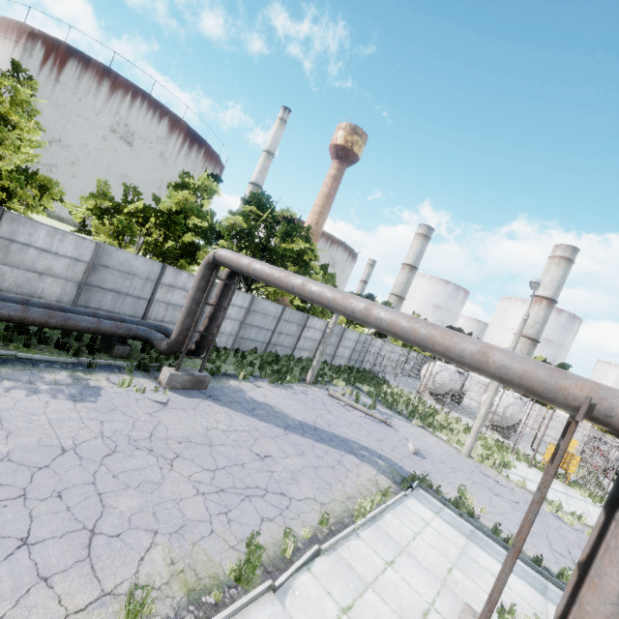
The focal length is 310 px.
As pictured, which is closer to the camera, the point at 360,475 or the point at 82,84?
the point at 360,475

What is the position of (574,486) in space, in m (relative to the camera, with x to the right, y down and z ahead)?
(17.17, 11.48, 20.02)

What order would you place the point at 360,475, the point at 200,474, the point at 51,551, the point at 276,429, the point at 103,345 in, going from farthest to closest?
the point at 103,345, the point at 276,429, the point at 360,475, the point at 200,474, the point at 51,551

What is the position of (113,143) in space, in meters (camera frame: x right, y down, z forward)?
(-39.12, -33.13, 61.81)

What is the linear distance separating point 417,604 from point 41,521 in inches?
280

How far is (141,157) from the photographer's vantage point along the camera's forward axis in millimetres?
65312

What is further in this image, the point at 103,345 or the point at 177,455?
the point at 103,345

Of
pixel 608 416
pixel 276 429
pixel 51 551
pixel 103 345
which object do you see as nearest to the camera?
pixel 608 416

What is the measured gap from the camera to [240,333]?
64.4 feet

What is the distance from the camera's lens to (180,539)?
18.3ft

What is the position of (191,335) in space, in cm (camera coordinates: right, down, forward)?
(-427, 93, 1126)

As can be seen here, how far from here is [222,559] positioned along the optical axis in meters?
5.53

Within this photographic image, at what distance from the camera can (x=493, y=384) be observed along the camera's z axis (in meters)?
17.8

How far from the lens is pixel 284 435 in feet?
36.6

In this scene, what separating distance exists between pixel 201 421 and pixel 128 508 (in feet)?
13.3

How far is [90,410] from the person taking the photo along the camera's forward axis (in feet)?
26.5

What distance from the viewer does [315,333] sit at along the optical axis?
25453mm

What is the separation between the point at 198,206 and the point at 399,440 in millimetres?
19959

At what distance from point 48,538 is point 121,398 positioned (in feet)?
15.9

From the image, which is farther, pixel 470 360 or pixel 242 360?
pixel 242 360

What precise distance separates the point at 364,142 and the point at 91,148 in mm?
55078

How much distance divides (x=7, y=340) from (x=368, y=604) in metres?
12.1

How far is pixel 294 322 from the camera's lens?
22.9m
